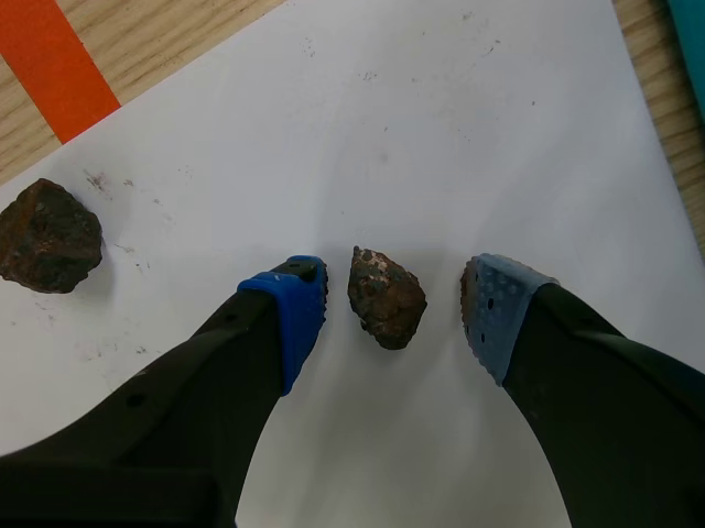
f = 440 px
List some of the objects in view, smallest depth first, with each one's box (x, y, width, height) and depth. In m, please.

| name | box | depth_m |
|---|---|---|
| brown rock | [348, 246, 79, 104] | 0.103 |
| brown rock | [0, 179, 101, 114] | 0.105 |
| orange tape strip | [0, 0, 120, 143] | 0.108 |
| white paper sheet | [0, 0, 705, 528] | 0.111 |

